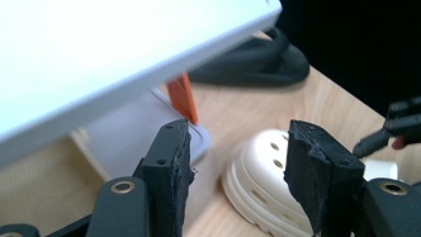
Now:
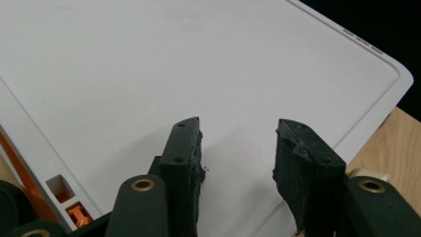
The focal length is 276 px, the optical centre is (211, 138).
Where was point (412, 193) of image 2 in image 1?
hidden
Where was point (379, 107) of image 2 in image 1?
[231, 26]
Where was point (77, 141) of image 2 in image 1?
out of view
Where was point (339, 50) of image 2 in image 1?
out of view
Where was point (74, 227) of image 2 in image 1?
on the gripper
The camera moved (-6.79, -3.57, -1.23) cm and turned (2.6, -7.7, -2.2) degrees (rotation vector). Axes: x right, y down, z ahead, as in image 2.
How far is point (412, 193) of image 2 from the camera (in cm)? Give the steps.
Match in image 1: hidden, so can't triangulate
Estimated depth ≈ 37.4 cm
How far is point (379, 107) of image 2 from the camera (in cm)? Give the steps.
Match in image 1: (231, 26)
Lens distortion: small
Without the rotation = (231, 26) rotated by (-2.6, 7.7, 2.2) degrees = (272, 40)
Shift in x = 272 − 379 = -107 px
Pixels from centre = 272 − 211 = 61 px
Depth = (focal length × move right − pixels from centre × move ahead) / shift = (276 × (-6.79) − 61 × (-1.23)) / (-107) = (-1874.04 − (-75.03)) / (-107) = -1799.01 / (-107) = 16.8 cm
